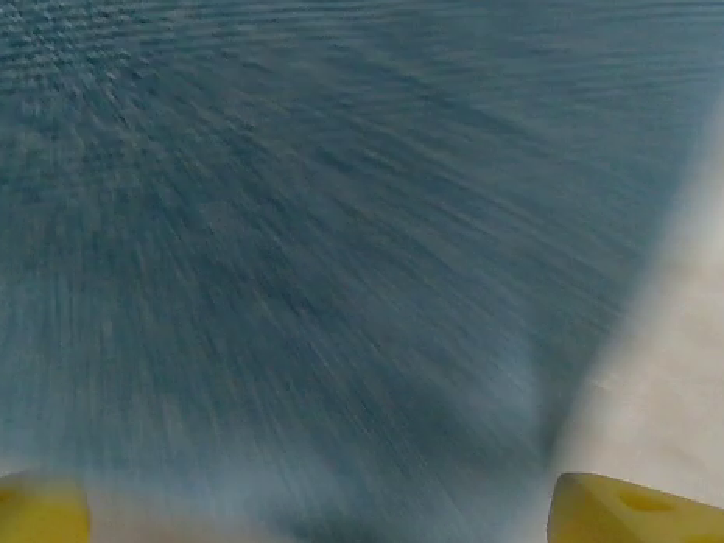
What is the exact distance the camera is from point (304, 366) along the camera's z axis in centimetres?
13.1

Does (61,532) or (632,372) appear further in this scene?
(632,372)

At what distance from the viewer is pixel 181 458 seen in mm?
127

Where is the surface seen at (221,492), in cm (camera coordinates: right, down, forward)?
(-3.0, 4.7, 12.8)

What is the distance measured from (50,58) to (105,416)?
2.88 inches

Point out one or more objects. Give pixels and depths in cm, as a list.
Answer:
- denim (262, 162): 12.6 cm

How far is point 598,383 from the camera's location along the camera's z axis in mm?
145

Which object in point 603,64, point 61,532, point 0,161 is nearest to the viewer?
point 61,532

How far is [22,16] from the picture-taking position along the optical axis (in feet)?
0.375

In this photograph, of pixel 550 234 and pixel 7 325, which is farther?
pixel 550 234

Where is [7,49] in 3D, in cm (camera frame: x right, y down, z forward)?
(-6.9, -4.4, 11.4)

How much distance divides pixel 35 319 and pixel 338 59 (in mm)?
82

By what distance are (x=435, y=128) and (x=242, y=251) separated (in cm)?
4.9

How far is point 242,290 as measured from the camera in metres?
0.127

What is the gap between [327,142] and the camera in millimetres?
128

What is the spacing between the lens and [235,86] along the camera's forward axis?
124 millimetres

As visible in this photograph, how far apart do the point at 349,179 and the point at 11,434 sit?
0.087 meters

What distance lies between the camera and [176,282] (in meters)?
0.125
